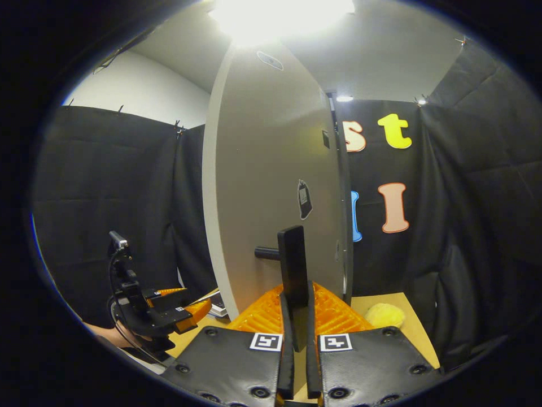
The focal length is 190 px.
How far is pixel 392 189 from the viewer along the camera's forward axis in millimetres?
504

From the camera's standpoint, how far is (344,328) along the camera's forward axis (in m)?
0.064

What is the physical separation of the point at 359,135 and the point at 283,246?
58.8cm

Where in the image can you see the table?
[379,302]

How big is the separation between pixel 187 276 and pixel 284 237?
649mm

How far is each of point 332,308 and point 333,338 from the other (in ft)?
0.103

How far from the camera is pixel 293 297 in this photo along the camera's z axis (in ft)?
0.337

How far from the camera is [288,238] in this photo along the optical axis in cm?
10.9

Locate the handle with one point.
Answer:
(293, 265)

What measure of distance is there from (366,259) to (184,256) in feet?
2.120

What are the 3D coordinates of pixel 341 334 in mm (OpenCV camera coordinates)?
(29, 69, 57)

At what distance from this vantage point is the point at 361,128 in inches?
20.49

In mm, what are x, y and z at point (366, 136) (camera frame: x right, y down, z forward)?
(319, -269, 519)

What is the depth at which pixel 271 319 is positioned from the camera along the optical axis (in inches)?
3.14

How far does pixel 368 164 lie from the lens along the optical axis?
1.721 feet

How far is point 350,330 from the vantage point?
0.062 metres
